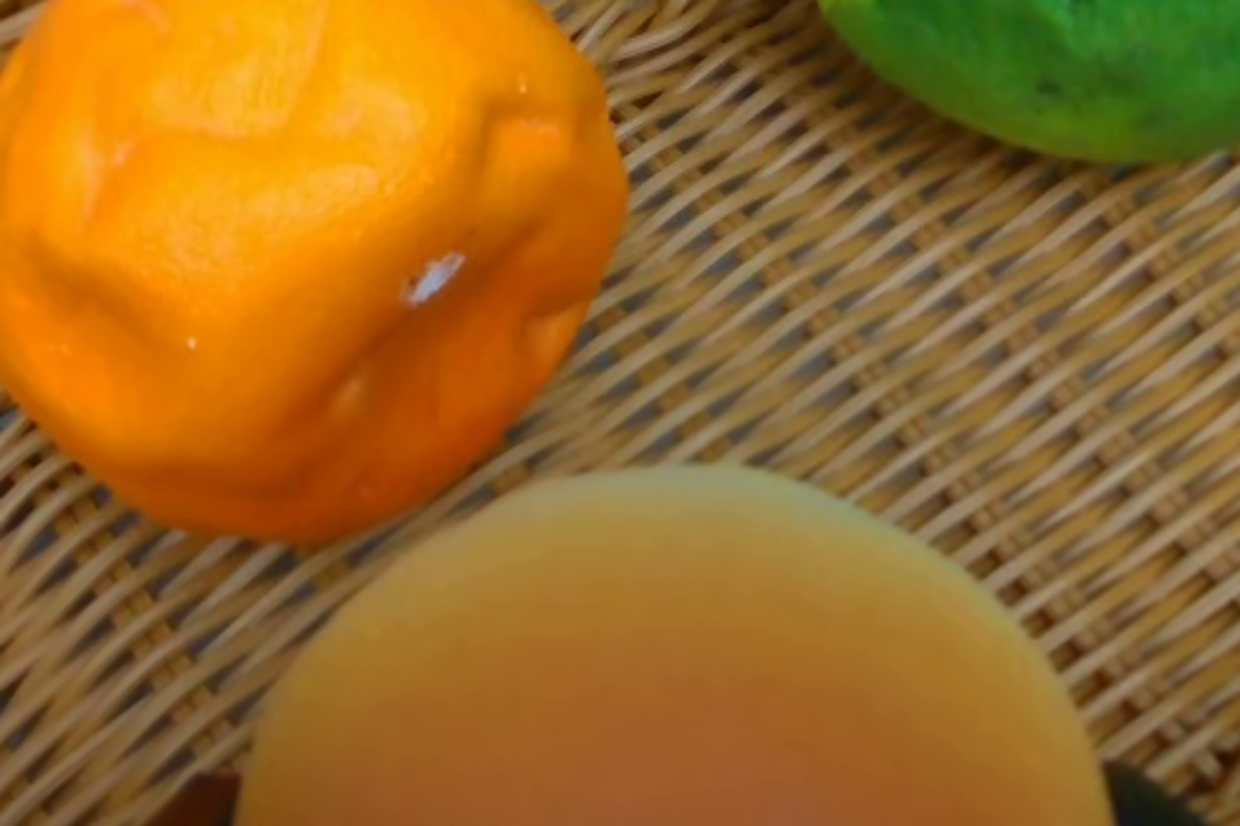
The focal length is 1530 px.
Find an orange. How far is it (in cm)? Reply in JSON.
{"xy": [294, 210], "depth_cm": 15.4}
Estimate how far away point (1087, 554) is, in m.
0.198
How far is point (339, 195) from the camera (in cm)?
15.5
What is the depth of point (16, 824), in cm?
18.6
